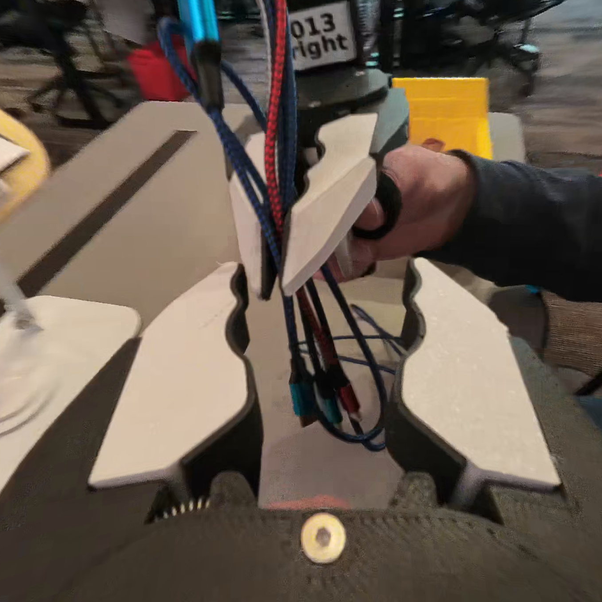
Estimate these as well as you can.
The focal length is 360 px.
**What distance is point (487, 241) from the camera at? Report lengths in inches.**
Around 9.3 in.

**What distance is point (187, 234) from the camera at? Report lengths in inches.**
Around 19.4 in.

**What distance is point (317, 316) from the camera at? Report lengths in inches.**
Around 5.8 in.

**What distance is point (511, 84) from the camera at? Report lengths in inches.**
Around 83.6 in.

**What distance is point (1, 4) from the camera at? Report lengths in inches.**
Around 83.6 in.

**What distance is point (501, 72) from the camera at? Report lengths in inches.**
Around 88.0 in.

